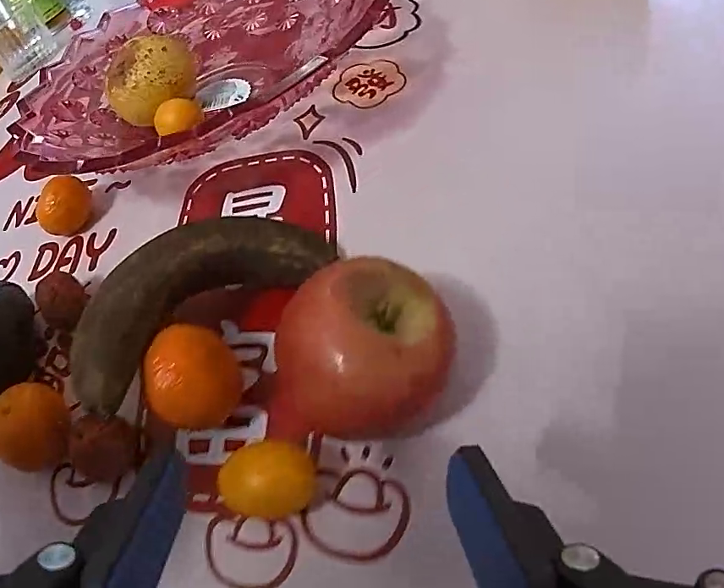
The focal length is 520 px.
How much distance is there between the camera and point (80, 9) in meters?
0.568

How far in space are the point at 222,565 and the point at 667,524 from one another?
6.95 inches

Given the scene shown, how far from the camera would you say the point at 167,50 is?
1.018 feet

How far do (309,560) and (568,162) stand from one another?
0.234m

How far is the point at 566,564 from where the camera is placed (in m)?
0.073

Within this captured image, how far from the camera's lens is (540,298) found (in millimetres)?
222

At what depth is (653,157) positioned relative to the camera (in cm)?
25.5

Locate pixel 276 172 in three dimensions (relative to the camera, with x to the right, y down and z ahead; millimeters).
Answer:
(-50, -72, 298)

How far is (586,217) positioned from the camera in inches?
9.49

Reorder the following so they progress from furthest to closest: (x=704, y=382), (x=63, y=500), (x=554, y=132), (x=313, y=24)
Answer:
(x=313, y=24) → (x=554, y=132) → (x=63, y=500) → (x=704, y=382)

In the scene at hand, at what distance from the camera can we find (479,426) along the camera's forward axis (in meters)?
0.196

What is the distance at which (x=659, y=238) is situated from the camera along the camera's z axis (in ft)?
0.744

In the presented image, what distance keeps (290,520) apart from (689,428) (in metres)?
0.167

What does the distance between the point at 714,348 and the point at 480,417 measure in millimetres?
114

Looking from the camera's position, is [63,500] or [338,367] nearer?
[338,367]

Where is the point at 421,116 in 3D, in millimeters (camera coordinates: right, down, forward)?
(38, -108, 302)

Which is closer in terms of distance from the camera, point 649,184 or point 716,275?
point 716,275

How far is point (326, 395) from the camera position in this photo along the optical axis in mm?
166

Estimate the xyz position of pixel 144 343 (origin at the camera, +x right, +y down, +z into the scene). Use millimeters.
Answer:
(-85, 19, 190)

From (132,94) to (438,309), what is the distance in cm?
26.2

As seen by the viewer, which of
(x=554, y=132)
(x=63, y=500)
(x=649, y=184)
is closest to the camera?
(x=63, y=500)

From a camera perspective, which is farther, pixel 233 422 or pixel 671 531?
pixel 233 422
